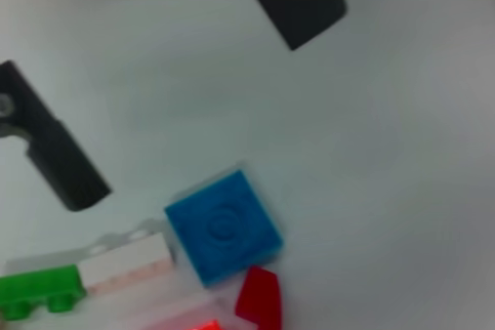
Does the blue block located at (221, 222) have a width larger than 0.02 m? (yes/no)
Yes.
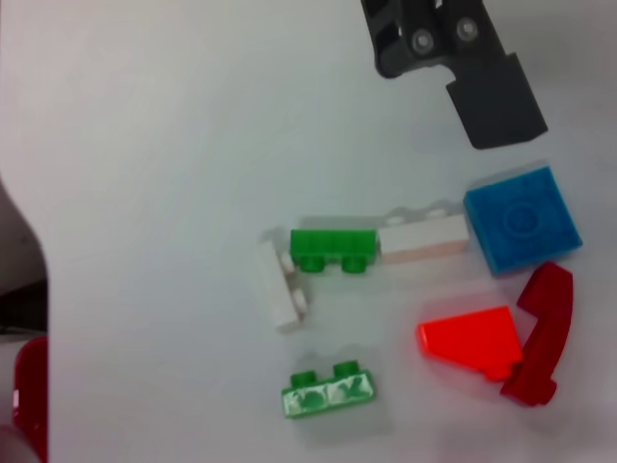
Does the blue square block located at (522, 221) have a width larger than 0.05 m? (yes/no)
No.
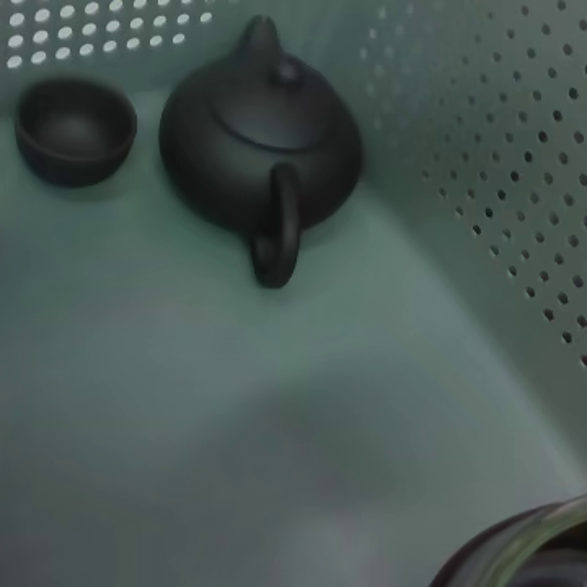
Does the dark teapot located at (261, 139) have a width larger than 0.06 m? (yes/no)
Yes.
